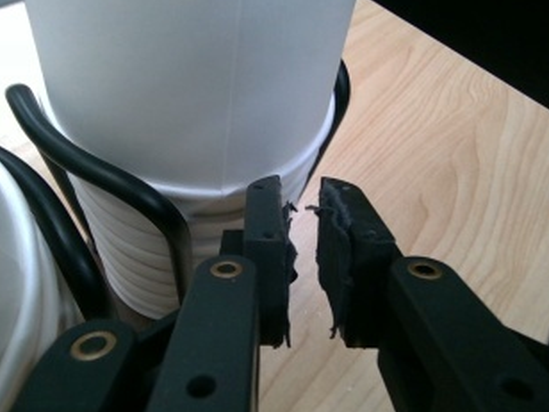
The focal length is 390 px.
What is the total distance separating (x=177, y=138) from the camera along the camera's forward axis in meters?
0.09

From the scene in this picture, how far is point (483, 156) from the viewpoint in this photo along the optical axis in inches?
12.65

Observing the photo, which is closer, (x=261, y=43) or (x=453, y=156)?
(x=261, y=43)

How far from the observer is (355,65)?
358mm

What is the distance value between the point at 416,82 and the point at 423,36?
3.39 inches

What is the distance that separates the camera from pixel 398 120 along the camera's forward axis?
0.33m

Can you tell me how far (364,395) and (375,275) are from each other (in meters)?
0.15

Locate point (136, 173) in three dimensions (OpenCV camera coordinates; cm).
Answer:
(-3.1, -0.7, 8.6)

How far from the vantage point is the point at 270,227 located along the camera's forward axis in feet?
0.26

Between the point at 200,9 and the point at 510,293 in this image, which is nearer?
the point at 200,9

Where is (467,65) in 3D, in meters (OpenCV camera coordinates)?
(0.195, -0.143, 0.395)

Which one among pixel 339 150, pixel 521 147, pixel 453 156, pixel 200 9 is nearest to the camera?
pixel 200 9

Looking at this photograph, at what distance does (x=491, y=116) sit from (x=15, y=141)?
379mm

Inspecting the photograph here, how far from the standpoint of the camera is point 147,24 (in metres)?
0.07

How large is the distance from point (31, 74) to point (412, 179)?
289 millimetres

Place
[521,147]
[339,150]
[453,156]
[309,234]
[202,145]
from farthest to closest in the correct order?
[521,147] > [453,156] > [339,150] > [309,234] > [202,145]

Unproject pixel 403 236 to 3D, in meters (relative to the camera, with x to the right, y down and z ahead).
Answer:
(0.086, 0.020, 0.260)

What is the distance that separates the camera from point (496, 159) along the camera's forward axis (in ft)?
1.05

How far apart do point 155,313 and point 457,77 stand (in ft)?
1.15

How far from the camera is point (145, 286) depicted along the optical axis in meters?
0.15

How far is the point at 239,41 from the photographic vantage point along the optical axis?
0.249 ft

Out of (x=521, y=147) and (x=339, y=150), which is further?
(x=521, y=147)

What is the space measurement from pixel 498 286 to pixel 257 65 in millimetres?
241
